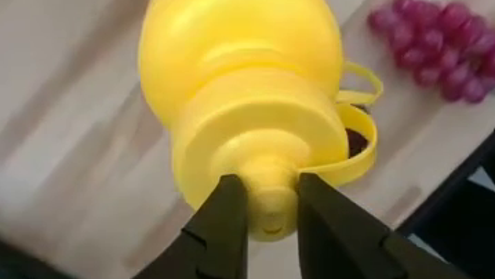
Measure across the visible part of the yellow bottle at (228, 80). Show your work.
Actual span ≈ 6.8 cm
Opposite edges: (164, 124), (331, 11)
Span in pixels = √((331 - 164)² + (124 - 11)²) = 202 px
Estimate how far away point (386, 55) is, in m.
0.350
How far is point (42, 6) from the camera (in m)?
0.277
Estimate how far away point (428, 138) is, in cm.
38.8
